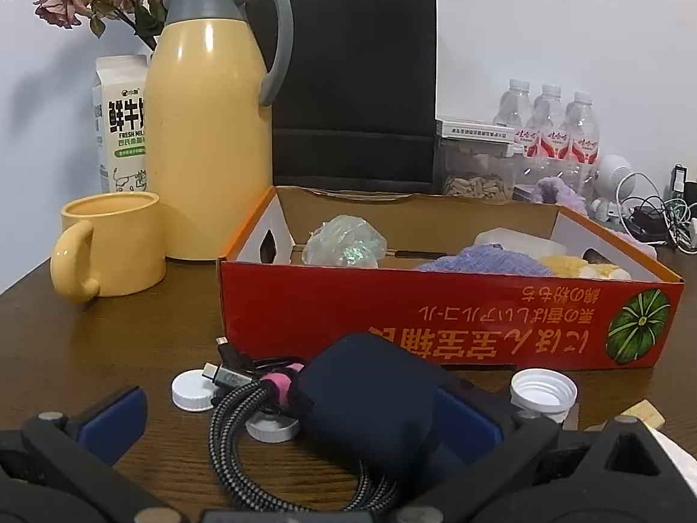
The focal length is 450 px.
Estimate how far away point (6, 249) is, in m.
0.763
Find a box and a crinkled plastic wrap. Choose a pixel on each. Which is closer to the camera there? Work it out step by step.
Box: at (281, 303), depth ≈ 25.8 cm
Crinkled plastic wrap: at (344, 242), depth ≈ 37.4 cm
Comparison: 25.8 < 37.4
Closer: box
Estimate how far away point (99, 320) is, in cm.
33.7
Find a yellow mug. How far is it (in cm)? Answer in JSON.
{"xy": [111, 249], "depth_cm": 36.0}
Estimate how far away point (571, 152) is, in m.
0.594
